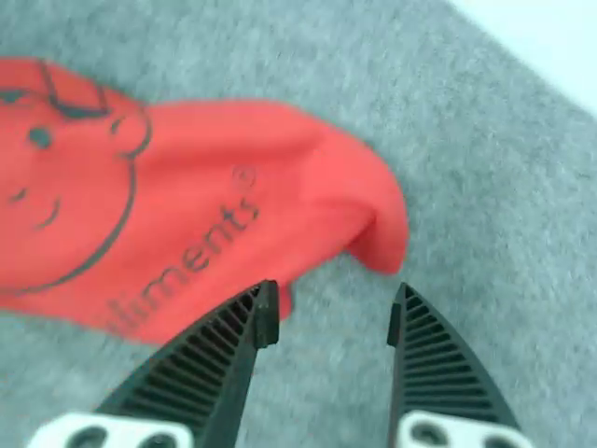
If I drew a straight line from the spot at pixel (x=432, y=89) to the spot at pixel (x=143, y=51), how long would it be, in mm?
171
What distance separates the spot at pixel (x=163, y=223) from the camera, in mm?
203
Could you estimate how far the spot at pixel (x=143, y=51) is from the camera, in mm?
227
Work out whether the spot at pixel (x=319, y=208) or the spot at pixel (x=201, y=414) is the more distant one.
spot at pixel (x=319, y=208)
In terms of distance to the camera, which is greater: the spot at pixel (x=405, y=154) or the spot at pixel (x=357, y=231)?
spot at pixel (x=405, y=154)
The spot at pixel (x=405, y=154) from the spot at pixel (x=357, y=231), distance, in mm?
70
